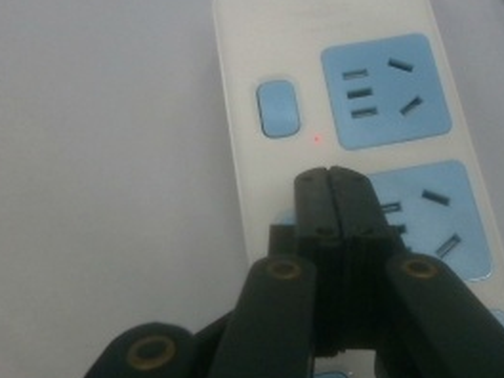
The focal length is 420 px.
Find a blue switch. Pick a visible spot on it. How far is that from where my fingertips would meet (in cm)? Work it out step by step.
Where the fingertips would meet: at (324, 197), depth ≈ 11.2 cm
Blue switch: at (279, 113), depth ≈ 12.5 cm
Ahead = object depth - fingertip depth = 12.5 - 11.2 = 1.3 cm
Right of the fingertips ≈ -1.2 cm
Down from the fingertips ≈ -2.5 cm
Straight-line distance = √(ahead² + right² + down²) = √(1.3² + (-1.2)² + (-2.5)²) = 3.1 cm
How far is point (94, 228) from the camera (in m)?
0.147
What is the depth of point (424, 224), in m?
0.115
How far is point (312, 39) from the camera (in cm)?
13.1
